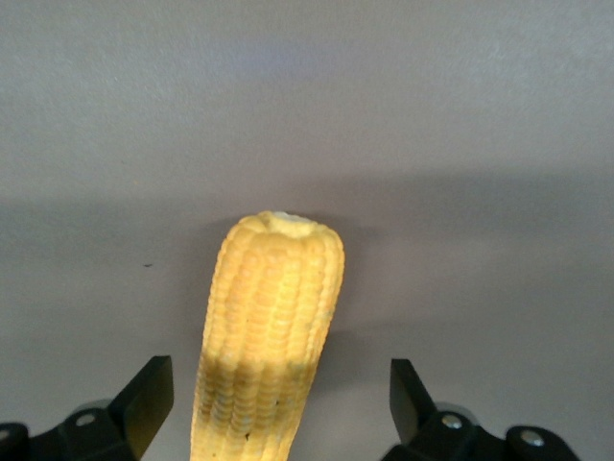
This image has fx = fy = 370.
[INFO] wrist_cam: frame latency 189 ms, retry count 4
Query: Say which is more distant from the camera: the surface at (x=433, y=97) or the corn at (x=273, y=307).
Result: The surface at (x=433, y=97).
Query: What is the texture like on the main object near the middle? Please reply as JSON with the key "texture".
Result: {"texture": "bumpy rows of kernels"}
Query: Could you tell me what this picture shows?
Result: A yellow ear of corn without its husk is seen against a plain grey surface, with two black gripper fingers at the lower left and right.
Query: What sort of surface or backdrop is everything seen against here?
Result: It is a plain, greyish surface with soft shadows across it.
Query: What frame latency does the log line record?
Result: 189 ms
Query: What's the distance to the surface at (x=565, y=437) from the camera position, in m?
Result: 0.201 meters.
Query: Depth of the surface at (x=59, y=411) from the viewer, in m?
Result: 0.198 meters.
